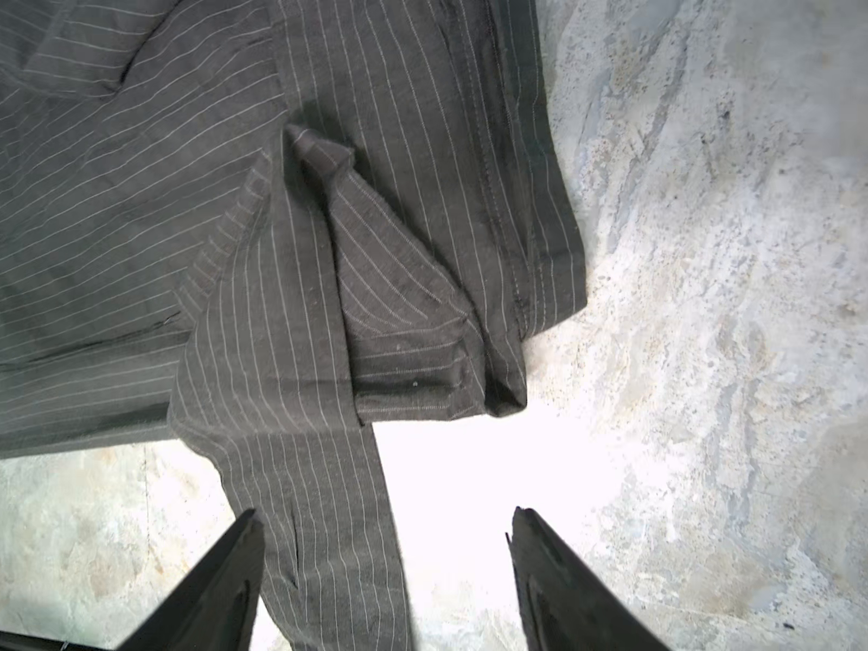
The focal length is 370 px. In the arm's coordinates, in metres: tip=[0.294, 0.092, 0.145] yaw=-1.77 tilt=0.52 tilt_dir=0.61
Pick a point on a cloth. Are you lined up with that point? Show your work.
Cloth: at (249, 229)
Going straight down, the gripper lands at: (466, 383)
Offset right in the picture: about -0.152 m
Offset up in the picture: about 0.091 m
Picture right, in the arm's axes = (cos(yaw), sin(yaw)) = (cos(-1.77), sin(-1.77)) = (-0.198, -0.980)
Picture up, in the arm's axes = (-sin(yaw), cos(yaw)) = (0.980, -0.198)
Move = offset right * picture right + offset up * picture up = -0.152 * (-0.198, -0.980) + 0.091 * (0.980, -0.198) = (0.119, 0.131) m
Goal = tip + move = (0.294, 0.092) + (0.119, 0.131) = (0.413, 0.223) m
Distance to move = sqrt(0.119^2 + 0.131^2) = 0.177 m
Lined up (within 0.02 m)? 0.177 >= 0.02, so no
